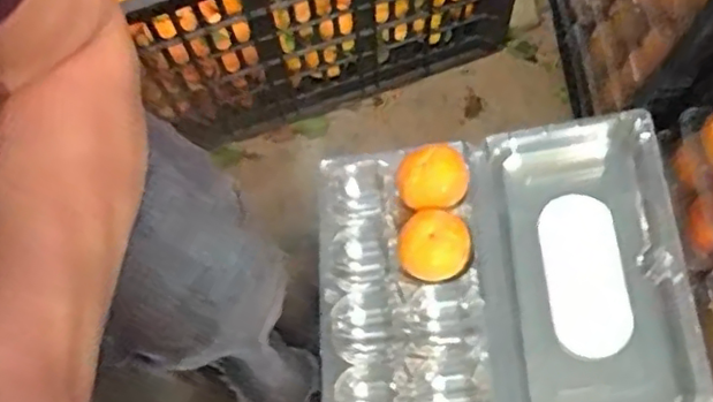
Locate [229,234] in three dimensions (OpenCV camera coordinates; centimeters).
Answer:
(-7.0, 1.9, 38.1)

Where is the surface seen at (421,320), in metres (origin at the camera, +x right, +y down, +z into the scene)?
(0.055, 0.102, 0.578)

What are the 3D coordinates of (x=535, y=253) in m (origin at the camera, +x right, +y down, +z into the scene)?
(0.153, 0.046, 0.583)

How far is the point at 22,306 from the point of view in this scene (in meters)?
0.258

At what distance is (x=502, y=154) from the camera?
60.3 centimetres

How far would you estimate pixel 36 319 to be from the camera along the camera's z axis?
0.844 feet

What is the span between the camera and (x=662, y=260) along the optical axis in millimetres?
525

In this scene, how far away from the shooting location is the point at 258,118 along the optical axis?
0.871 meters

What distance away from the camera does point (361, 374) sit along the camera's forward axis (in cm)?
55.9

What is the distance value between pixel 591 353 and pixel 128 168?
38.6cm

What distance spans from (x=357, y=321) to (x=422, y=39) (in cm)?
39.2

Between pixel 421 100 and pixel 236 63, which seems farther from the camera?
pixel 421 100

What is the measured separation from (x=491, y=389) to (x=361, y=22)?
0.415 meters

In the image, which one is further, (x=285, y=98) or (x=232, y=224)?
(x=285, y=98)

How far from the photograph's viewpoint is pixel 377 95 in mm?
884

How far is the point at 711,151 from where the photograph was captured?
0.615 m

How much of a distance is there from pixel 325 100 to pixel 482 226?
0.341 metres

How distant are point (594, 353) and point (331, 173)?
0.274 meters

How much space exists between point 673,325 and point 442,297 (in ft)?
0.590

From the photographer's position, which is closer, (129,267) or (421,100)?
(129,267)

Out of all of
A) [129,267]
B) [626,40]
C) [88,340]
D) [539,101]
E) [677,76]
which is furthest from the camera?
[539,101]

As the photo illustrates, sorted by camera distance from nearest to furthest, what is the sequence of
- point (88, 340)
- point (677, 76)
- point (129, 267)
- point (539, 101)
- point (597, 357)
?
1. point (88, 340)
2. point (129, 267)
3. point (597, 357)
4. point (677, 76)
5. point (539, 101)

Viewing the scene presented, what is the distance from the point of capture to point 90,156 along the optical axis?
1.026ft
